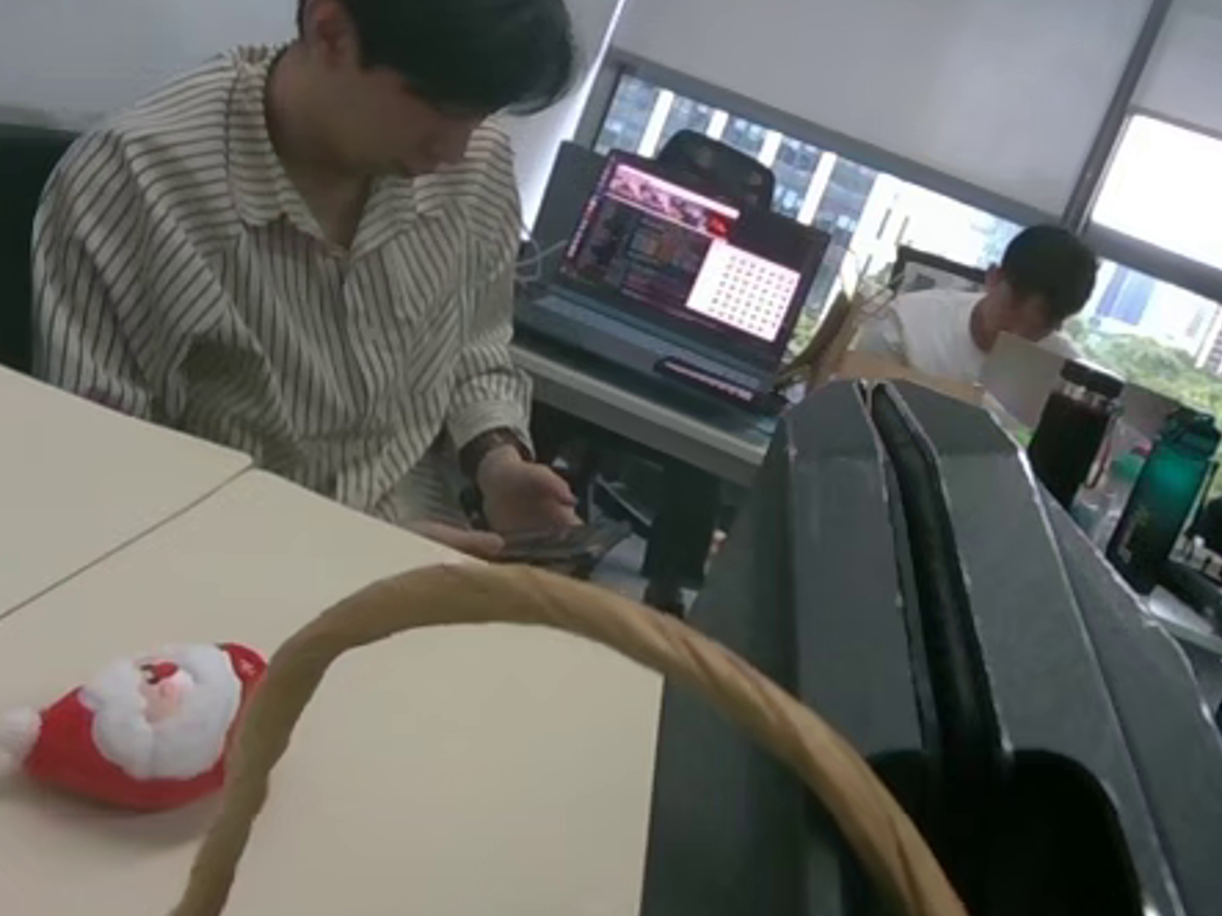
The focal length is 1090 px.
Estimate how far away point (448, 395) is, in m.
1.14
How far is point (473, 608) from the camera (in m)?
0.07
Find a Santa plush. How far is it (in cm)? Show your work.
Pixel: (136, 740)
Endpoints: (120, 660), (163, 806)
Span in the image = √((163 - 120)² + (806 - 660)²) = 152 px
Actual span ≈ 5.3 cm
Depth = focal length · actual span / span in the image = 1090 · 5.3 / 152 = 38.0 cm
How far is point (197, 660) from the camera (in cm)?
39.6
